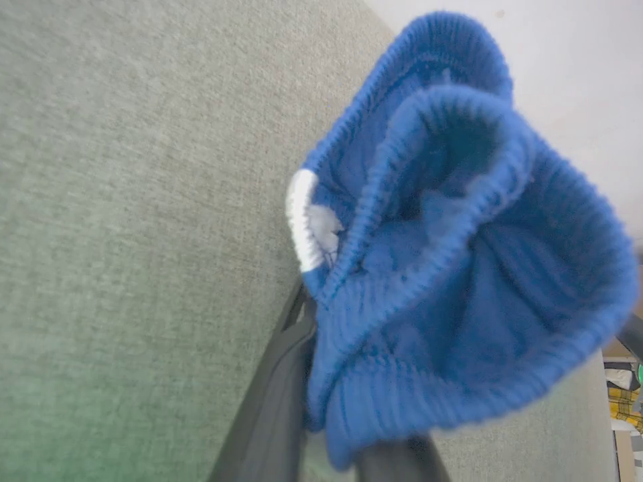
Operator: From the camera's point of view, is the point at <605, 433> or the point at <171, 346> farther away?
Robot: The point at <605, 433> is further.
Operator: Tell me the distance between the point at <641, 448> and the point at <171, 346>.
Robot: Close to 93.3 in.
Operator: Work out whether the point at <11, 260> or the point at <641, 448> is the more distant one.
Robot: The more distant is the point at <641, 448>.
Operator: Could you estimate how far the point at <25, 203> is from the camera?
Robot: It's 3.3 in away.
Operator: Estimate the camera's range to the point at <47, 256>.
Robot: It's 3.3 in away.
Operator: the camera and the point at <157, 140> less than 2 in apart? Return a boolean.
Robot: false
Operator: The point at <47, 256> and the point at <605, 433>: distance?
Robot: Straight line: 20.9 in.
